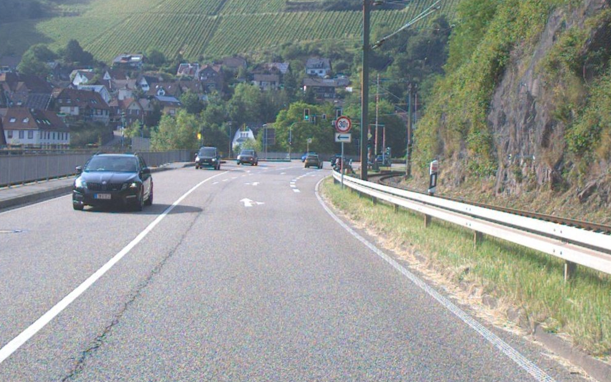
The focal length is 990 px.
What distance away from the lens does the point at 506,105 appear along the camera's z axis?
1742 inches

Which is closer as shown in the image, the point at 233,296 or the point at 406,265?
the point at 233,296

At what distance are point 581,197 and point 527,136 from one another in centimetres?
823

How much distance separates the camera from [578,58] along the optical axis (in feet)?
111

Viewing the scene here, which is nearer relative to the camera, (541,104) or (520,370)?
(520,370)

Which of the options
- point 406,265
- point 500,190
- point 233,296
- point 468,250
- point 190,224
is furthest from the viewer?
point 500,190

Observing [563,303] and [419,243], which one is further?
[419,243]

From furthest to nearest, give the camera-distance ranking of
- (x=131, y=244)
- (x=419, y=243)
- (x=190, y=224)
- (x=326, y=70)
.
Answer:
(x=326, y=70), (x=190, y=224), (x=131, y=244), (x=419, y=243)

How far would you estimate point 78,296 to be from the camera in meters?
10.7

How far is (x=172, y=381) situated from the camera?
22.0ft

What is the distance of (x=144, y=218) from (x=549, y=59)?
62.2 ft

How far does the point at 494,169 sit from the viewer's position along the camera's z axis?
44.9 metres

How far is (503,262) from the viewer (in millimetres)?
11826

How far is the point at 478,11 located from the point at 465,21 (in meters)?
1.64

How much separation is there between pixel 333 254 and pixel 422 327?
257 inches

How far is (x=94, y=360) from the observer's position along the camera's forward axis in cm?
744

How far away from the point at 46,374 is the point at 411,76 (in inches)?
2793

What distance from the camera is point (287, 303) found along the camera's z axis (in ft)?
34.2

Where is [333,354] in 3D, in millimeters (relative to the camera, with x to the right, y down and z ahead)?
(217, 1206, 7739)

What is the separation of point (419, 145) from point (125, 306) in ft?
210

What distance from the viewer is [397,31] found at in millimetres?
38030

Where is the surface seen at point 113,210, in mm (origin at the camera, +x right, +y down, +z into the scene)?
(-5025, 492, 25820)

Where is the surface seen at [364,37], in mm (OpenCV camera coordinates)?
(2303, -5718, 38678)
